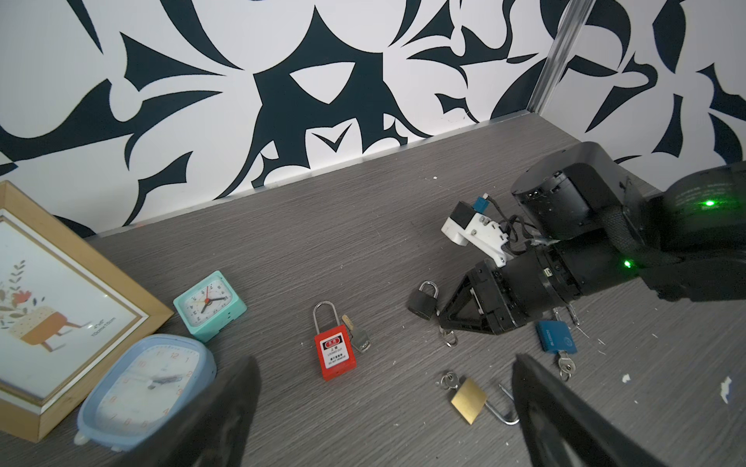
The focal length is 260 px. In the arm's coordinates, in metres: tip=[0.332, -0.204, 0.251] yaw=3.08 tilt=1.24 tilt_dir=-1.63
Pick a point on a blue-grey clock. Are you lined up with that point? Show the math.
Blue-grey clock: at (144, 388)
Going straight down, the gripper lands at: (378, 452)
Error right in the picture ≈ -0.237 m
Error up in the picture ≈ 0.045 m
Picture right, in the arm's axes = (cos(yaw), sin(yaw)) = (cos(3.08), sin(3.08)) = (-0.998, 0.062)
Picture up, in the arm's axes = (-sin(yaw), cos(yaw)) = (-0.062, -0.998)
Move = error right · picture right + error up · picture up = -0.237 · (-0.998, 0.062) + 0.045 · (-0.062, -0.998) = (0.234, -0.060) m
New position = tip + move = (0.332, -0.204) + (0.234, -0.060) = (0.566, -0.264) m
Length of the move = √(0.234² + (-0.060)²) = 0.242 m
Lined up (within 0.02 m)? 0.242 ≥ 0.02, so no
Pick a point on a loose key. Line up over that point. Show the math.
Loose key: at (358, 333)
Going straight down, the gripper lands at: (378, 452)
Error right in the picture ≈ -0.026 m
Error up in the picture ≈ 0.111 m
Picture right, in the arm's axes = (cos(yaw), sin(yaw)) = (cos(3.08), sin(3.08)) = (-0.998, 0.062)
Picture up, in the arm's axes = (-sin(yaw), cos(yaw)) = (-0.062, -0.998)
Move = error right · picture right + error up · picture up = -0.026 · (-0.998, 0.062) + 0.111 · (-0.062, -0.998) = (0.019, -0.112) m
New position = tip + move = (0.332, -0.204) + (0.019, -0.112) = (0.351, -0.316) m
Length of the move = √(0.019² + (-0.112)²) = 0.114 m
Lined up before moving (within 0.02 m)? 0.114 ≥ 0.02, so no
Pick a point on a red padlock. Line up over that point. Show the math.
Red padlock: at (335, 351)
Going straight down, the gripper lands at: (378, 452)
Error right in the picture ≈ -0.050 m
Error up in the picture ≈ 0.085 m
Picture right, in the arm's axes = (cos(yaw), sin(yaw)) = (cos(3.08), sin(3.08)) = (-0.998, 0.062)
Picture up, in the arm's axes = (-sin(yaw), cos(yaw)) = (-0.062, -0.998)
Move = error right · picture right + error up · picture up = -0.050 · (-0.998, 0.062) + 0.085 · (-0.062, -0.998) = (0.045, -0.088) m
New position = tip + move = (0.332, -0.204) + (0.045, -0.088) = (0.377, -0.292) m
Length of the move = √(0.045² + (-0.088)²) = 0.099 m
Lined up before moving (within 0.02 m)? 0.099 ≥ 0.02, so no
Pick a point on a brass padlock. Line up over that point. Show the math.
Brass padlock: at (469, 399)
Going straight down, the gripper lands at: (378, 452)
Error right in the picture ≈ 0.101 m
Error up in the picture ≈ 0.041 m
Picture right, in the arm's axes = (cos(yaw), sin(yaw)) = (cos(3.08), sin(3.08)) = (-0.998, 0.062)
Picture up, in the arm's axes = (-sin(yaw), cos(yaw)) = (-0.062, -0.998)
Move = error right · picture right + error up · picture up = 0.101 · (-0.998, 0.062) + 0.041 · (-0.062, -0.998) = (-0.103, -0.035) m
New position = tip + move = (0.332, -0.204) + (-0.103, -0.035) = (0.229, -0.239) m
Length of the move = √((-0.103)² + (-0.035)²) = 0.109 m
Lined up before moving (within 0.02 m)? 0.109 ≥ 0.02, so no
